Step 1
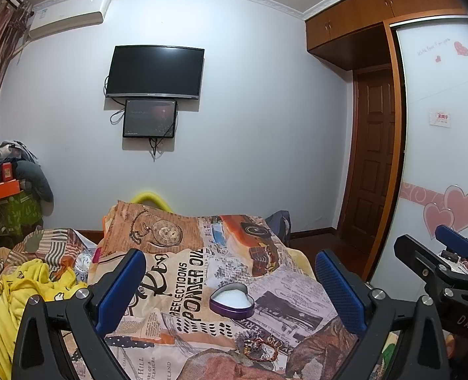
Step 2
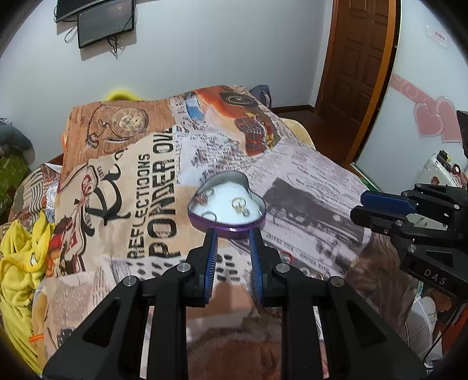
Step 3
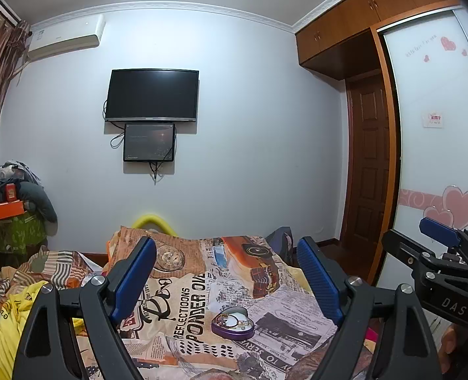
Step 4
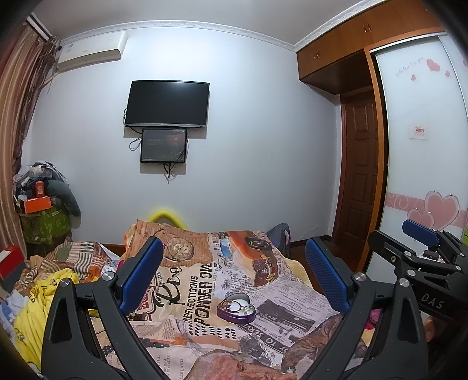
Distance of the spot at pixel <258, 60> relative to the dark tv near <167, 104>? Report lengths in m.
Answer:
I'd say 1.11 m.
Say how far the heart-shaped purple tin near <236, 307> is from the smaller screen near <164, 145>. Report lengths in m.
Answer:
Just about 1.33 m.
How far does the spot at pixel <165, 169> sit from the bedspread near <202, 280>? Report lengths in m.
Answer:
Straight line: 1.18 m.
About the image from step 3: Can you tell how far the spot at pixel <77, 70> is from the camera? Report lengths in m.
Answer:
That's 1.10 m.
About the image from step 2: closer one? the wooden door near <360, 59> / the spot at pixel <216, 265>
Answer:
That's the spot at pixel <216, 265>.
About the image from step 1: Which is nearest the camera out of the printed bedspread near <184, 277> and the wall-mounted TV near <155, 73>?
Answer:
Closer: the printed bedspread
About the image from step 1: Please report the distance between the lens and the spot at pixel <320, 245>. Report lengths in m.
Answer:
1.98 m from the camera.
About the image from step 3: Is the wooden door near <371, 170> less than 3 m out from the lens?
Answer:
yes
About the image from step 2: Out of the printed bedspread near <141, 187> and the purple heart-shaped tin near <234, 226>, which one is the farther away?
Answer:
The printed bedspread is more distant.
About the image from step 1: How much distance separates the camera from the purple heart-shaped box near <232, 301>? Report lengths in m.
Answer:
0.42 m or so.
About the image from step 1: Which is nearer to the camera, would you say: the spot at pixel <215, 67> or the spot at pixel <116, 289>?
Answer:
Closer: the spot at pixel <116, 289>
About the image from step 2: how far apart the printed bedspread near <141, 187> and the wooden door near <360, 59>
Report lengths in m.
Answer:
About 2.03 m apart.
